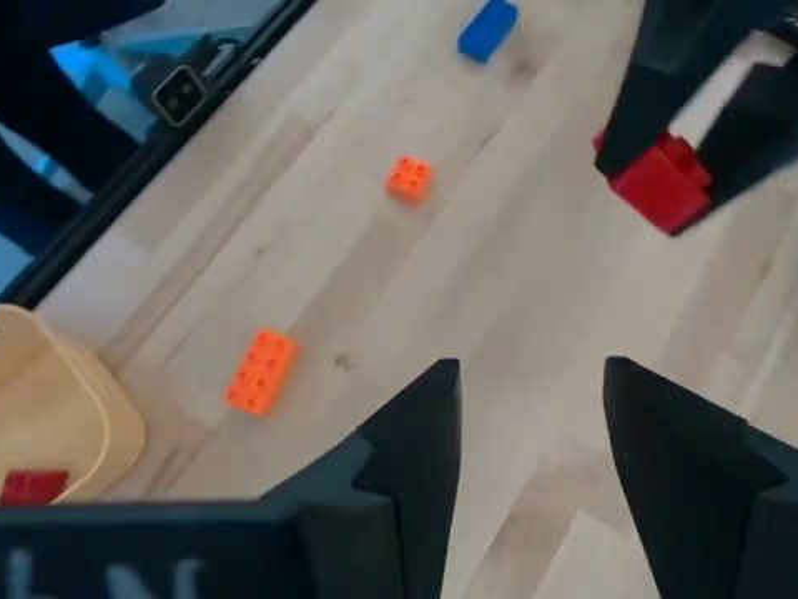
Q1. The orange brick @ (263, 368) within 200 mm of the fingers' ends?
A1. no

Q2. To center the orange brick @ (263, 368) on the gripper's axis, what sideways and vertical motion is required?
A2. left by 184 mm, then down by 147 mm

